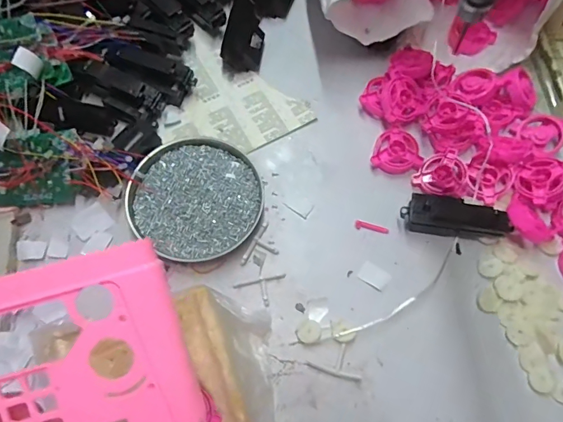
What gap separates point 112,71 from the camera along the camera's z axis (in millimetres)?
486

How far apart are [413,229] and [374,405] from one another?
0.18m

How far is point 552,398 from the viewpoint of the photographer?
36.1cm

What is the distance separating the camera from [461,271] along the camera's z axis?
41.1 centimetres

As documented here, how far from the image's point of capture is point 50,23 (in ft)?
1.51

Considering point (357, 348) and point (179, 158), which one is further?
point (179, 158)

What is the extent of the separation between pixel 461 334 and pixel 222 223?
0.26 meters

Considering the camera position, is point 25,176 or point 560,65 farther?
point 560,65

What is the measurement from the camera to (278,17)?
544mm

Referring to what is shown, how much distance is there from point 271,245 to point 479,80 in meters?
0.30

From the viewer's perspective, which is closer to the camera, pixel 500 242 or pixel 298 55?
pixel 500 242

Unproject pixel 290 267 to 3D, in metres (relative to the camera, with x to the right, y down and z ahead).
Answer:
(0.010, 0.059, 0.418)

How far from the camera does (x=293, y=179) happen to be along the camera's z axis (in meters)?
0.46

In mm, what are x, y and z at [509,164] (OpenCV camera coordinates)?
(240, -48, 433)

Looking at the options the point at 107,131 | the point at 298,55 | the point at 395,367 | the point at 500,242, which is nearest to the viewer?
the point at 395,367

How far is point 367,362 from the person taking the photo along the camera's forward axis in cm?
37.7

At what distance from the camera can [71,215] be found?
44.1cm

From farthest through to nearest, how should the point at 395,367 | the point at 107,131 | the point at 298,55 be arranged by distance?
the point at 298,55, the point at 107,131, the point at 395,367

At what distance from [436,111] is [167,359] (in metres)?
0.38

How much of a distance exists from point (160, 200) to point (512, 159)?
36.9 centimetres

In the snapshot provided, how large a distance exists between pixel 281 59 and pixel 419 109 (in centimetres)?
17.9

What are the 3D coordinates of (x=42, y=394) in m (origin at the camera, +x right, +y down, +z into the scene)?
(-0.139, 0.108, 0.235)

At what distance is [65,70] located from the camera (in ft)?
1.52
